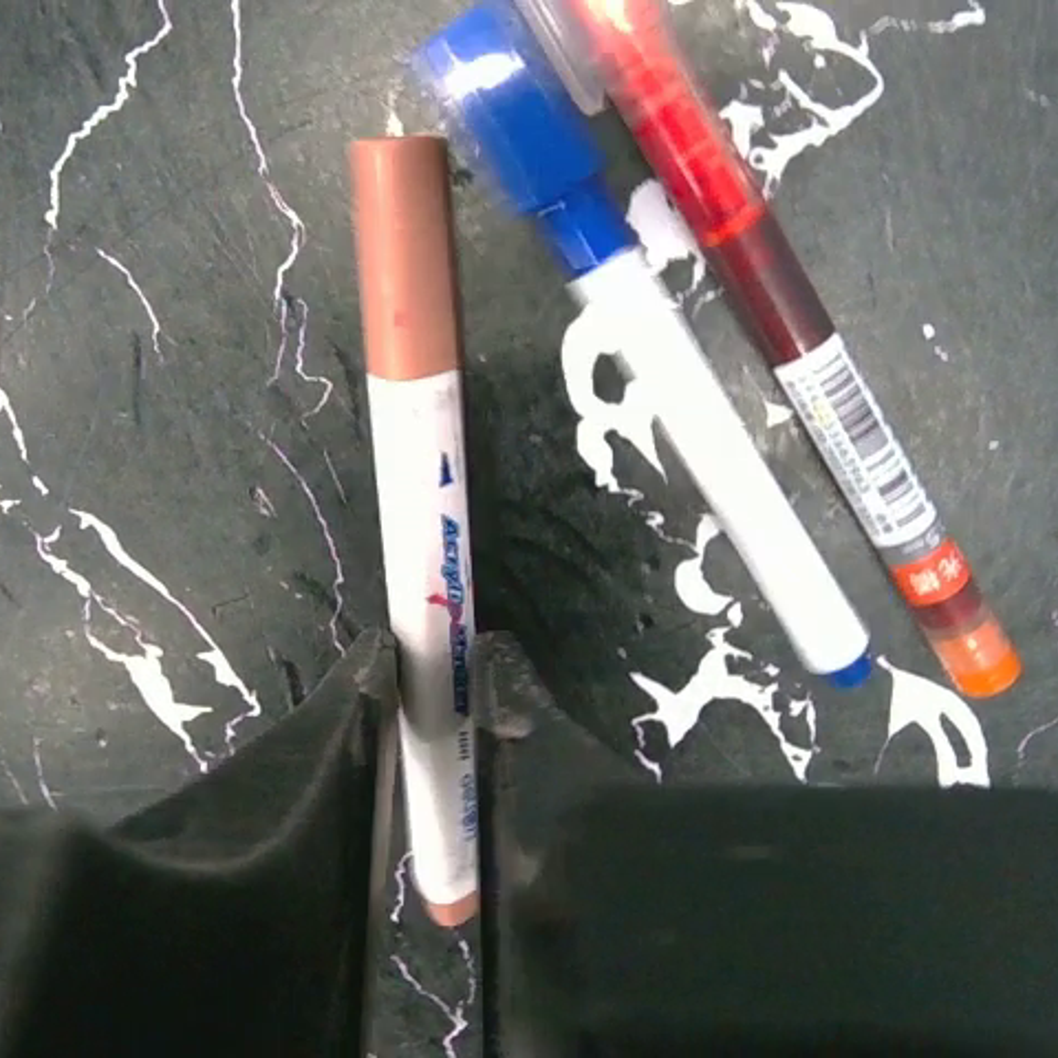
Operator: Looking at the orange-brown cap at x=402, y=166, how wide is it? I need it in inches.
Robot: 0.5 inches
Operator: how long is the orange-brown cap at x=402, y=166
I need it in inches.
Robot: 1.1 inches
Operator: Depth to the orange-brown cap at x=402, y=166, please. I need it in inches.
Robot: 4.4 inches
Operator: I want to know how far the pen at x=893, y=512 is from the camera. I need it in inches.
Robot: 5.1 inches
